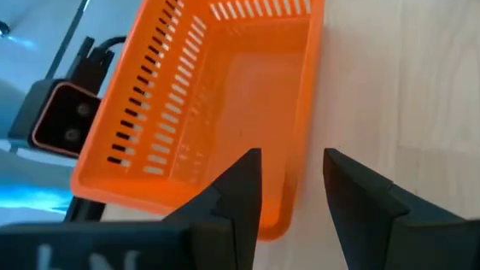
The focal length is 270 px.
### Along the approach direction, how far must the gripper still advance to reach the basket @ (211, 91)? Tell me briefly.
9.8 centimetres along the approach axis.

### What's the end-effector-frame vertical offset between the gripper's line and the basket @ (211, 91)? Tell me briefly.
0.2 centimetres up relative to the gripper axis.

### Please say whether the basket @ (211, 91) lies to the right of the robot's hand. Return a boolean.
false

